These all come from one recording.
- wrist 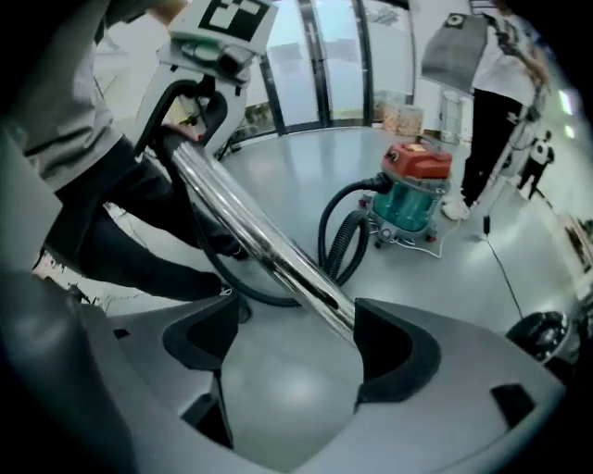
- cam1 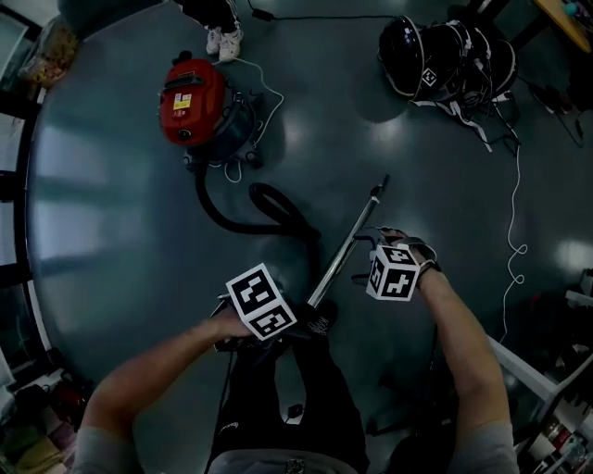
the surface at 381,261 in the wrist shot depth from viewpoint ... 60.0 centimetres
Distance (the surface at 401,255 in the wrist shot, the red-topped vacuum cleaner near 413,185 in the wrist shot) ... 35.9 centimetres
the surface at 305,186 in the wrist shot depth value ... 108.8 centimetres
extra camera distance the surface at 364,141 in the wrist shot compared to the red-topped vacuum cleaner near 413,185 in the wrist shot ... 121.9 centimetres
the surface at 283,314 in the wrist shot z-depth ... 54.3 centimetres
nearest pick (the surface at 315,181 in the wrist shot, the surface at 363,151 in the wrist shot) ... the surface at 315,181 in the wrist shot
